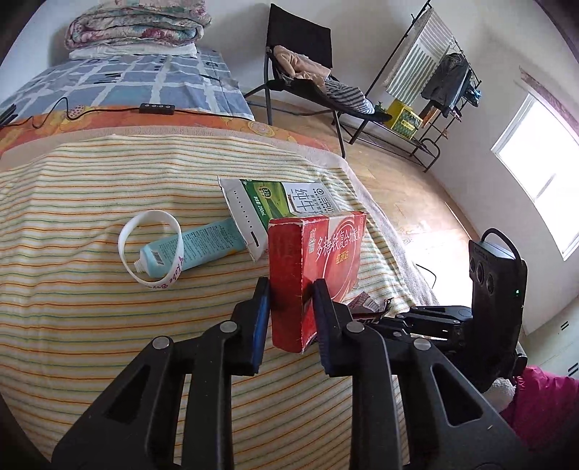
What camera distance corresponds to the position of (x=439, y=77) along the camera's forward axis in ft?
4.450

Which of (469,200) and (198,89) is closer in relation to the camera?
(198,89)

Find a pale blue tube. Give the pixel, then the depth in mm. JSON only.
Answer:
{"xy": [195, 245], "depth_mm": 173}

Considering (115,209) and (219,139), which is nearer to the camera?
(115,209)

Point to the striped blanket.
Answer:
(90, 325)

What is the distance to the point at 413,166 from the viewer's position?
2.184 metres

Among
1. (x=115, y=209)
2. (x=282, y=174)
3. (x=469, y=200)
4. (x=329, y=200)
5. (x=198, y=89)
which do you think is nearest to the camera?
(x=115, y=209)

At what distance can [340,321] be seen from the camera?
0.277 feet

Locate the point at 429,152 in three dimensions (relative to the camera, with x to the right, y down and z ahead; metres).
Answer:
(1.733, -0.956, 2.293)

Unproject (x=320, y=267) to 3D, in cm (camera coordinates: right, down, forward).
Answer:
(1.8, 2.3, 12.8)

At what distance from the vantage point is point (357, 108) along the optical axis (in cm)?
86.6

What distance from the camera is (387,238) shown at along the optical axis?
0.352 metres

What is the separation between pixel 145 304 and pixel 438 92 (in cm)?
235.3

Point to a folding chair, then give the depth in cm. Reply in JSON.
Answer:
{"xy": [301, 37], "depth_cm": 106.5}

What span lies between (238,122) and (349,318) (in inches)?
16.83

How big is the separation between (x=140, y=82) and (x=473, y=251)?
75.4 centimetres

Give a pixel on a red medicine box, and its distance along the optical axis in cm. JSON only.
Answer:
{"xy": [325, 253], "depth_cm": 13.4}

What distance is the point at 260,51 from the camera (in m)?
1.195

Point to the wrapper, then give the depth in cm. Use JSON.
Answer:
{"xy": [365, 305], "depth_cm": 18.3}

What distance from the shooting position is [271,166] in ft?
0.996

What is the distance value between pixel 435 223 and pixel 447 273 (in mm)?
503

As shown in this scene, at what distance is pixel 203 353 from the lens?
0.061m

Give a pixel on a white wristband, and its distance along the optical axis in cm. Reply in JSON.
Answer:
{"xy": [124, 239], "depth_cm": 14.6}
